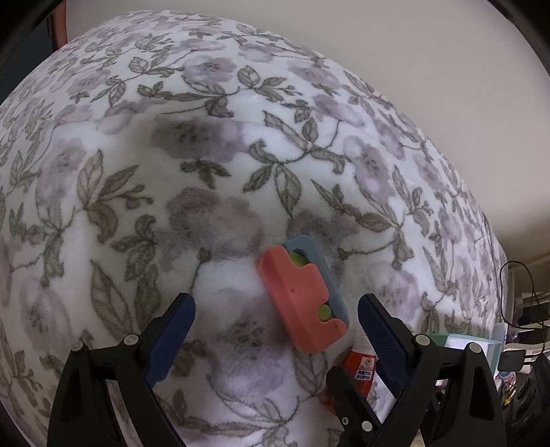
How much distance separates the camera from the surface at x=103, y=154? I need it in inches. Around 4.9 in.
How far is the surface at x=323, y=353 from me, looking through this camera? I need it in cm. Around 12.6 cm.
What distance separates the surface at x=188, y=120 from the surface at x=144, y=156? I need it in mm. Around 48 mm.
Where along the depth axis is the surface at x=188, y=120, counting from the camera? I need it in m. Around 0.154 m.
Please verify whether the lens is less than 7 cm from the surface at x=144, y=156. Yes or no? No.
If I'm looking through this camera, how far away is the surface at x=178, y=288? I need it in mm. Around 115 mm.
